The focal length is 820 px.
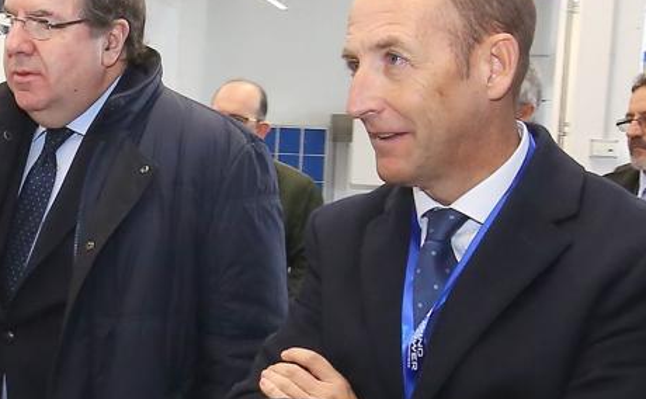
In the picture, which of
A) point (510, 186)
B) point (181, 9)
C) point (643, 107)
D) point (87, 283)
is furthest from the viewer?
point (181, 9)

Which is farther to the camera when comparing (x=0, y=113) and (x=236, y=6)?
(x=236, y=6)

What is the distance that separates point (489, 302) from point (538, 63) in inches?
167

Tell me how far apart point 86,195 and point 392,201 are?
0.65 meters

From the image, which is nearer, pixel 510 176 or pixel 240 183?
pixel 510 176

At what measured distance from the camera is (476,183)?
3.97ft

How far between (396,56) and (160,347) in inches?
31.0

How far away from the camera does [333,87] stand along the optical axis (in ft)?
41.9

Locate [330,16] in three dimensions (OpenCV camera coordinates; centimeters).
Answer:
(12, -287, 1284)

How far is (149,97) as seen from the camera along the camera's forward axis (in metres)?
1.71

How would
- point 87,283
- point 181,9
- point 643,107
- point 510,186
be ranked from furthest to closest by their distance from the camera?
1. point 181,9
2. point 643,107
3. point 87,283
4. point 510,186

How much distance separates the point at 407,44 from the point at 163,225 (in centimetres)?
70

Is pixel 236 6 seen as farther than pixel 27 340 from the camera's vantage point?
Yes

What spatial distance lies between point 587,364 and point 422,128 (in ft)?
1.25

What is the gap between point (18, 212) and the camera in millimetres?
1660

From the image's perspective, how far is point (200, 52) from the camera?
12633mm

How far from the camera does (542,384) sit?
108 cm

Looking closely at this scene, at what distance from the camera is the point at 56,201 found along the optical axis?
1.61m

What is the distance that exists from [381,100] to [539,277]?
1.07 ft

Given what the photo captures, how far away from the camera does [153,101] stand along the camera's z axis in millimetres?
1721

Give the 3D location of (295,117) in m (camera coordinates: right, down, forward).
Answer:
(-0.43, -1.28, 12.81)

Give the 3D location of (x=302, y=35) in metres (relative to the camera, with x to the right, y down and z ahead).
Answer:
(-0.32, -2.57, 12.89)

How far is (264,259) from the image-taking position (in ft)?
5.61
